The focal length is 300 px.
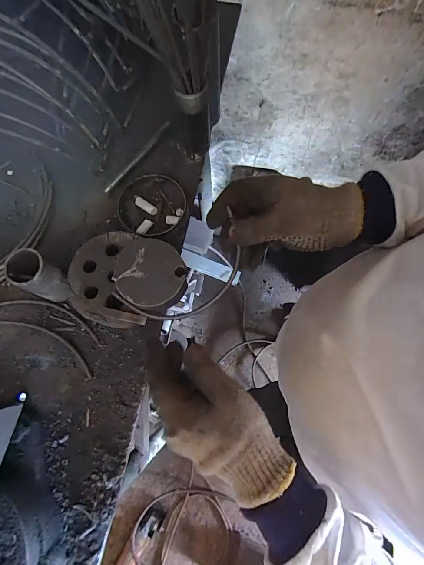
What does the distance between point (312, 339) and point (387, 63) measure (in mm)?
617

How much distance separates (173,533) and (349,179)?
133.9 centimetres

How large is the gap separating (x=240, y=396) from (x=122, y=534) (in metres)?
1.125

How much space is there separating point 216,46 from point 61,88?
18.8cm

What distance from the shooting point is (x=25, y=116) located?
342 millimetres

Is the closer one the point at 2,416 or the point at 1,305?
the point at 2,416

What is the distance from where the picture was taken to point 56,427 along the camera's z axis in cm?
33.7

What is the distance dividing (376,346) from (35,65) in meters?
0.448

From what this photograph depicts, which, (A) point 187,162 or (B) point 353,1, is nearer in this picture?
(A) point 187,162

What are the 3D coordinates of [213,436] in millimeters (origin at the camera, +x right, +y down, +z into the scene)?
(2, 128, 251)

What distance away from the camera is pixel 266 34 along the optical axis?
0.583m

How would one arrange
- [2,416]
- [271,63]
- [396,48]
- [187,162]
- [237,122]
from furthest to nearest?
1. [237,122]
2. [271,63]
3. [396,48]
4. [187,162]
5. [2,416]

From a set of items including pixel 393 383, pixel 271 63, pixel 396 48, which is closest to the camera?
pixel 393 383

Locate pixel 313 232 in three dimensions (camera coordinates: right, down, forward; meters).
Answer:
(0.096, -0.047, 0.285)

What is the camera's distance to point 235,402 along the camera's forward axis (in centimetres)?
26.5

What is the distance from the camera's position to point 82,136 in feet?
1.251

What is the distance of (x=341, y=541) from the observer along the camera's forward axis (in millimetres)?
229

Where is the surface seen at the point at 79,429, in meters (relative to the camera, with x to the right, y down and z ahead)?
(-0.147, 0.164, 0.334)

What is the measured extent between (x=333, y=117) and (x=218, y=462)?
774mm

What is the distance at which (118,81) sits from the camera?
0.392 meters

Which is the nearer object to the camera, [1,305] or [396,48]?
[1,305]

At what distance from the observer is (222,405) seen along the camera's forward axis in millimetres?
264

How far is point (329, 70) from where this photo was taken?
0.623 m
